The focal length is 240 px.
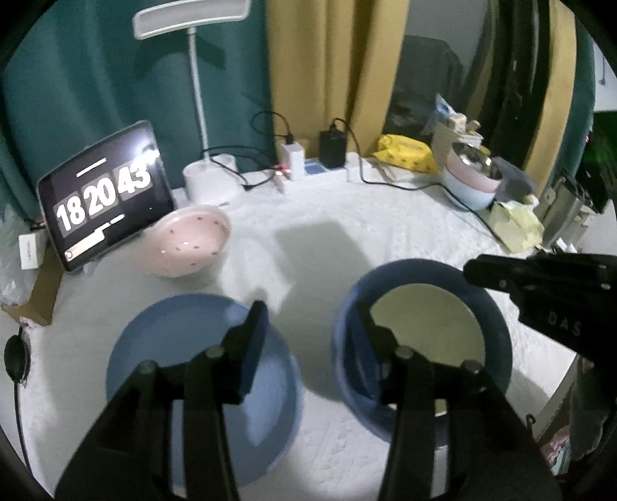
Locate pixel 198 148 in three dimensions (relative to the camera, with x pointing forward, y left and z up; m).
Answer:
(0.360, 0.193, 0.177)

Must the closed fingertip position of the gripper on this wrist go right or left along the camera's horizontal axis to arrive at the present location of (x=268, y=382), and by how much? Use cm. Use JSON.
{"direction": "left", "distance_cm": 3.6}

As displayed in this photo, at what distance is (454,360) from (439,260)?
0.629ft

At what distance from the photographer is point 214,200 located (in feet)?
1.23

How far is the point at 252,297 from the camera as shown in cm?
27.2

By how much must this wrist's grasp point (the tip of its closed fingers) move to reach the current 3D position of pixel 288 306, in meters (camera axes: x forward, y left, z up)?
(0.135, 0.021, -0.031)

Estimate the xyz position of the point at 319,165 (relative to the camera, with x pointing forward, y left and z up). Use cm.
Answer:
(44.0, -2.3, 16.3)

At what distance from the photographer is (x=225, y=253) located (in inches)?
10.41

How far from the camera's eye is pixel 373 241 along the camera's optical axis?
338mm

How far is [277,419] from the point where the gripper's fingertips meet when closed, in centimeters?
11.9

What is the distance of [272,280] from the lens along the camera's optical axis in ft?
0.95

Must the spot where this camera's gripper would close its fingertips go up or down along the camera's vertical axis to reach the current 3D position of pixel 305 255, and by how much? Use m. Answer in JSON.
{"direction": "up", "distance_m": 0.026}

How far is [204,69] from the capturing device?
0.28m

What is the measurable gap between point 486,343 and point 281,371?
0.19m

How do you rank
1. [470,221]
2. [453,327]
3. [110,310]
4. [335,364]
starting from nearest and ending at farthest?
[335,364] < [453,327] < [110,310] < [470,221]

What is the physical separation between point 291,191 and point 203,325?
0.908ft

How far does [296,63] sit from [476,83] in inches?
48.17

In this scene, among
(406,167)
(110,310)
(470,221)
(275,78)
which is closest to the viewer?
(110,310)

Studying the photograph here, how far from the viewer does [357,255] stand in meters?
0.32

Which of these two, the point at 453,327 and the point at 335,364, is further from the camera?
the point at 453,327

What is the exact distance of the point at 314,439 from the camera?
0.540ft

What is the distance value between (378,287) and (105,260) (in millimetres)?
415

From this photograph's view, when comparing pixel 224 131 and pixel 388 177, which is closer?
pixel 224 131

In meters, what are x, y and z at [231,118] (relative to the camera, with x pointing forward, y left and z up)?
(0.380, 0.141, 0.246)

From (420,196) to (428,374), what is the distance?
0.43 meters

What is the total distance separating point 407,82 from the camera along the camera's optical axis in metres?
0.63

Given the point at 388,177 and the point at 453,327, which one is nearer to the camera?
the point at 453,327
